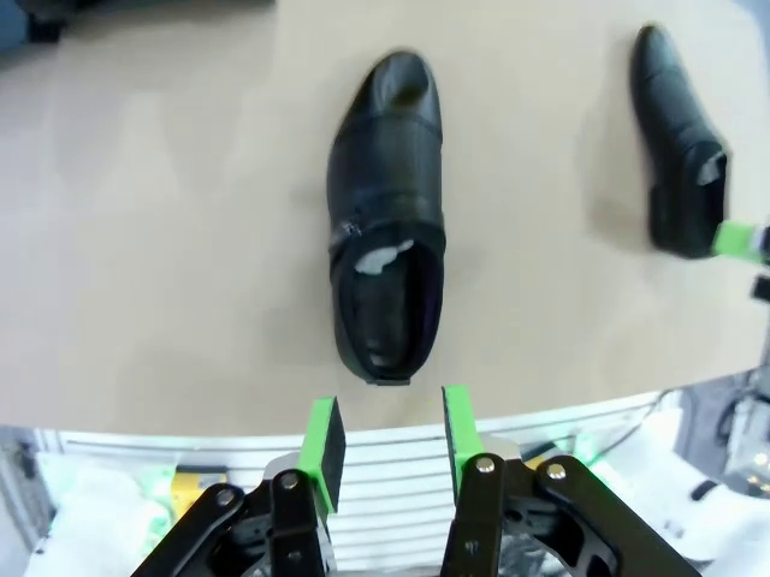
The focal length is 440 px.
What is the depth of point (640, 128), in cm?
40.5
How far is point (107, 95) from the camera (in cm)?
30.6
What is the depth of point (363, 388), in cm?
39.7
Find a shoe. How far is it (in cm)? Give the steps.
Location: (383, 179)
Opposite edges: (332, 220), (442, 216)
Apparent span = √((442 - 332)² + (220 - 216)²) = 110 px
Real span ≈ 8.1 cm
Depth = focal length × real span / apparent span = 440 × 8.1 / 110 = 32.4 cm
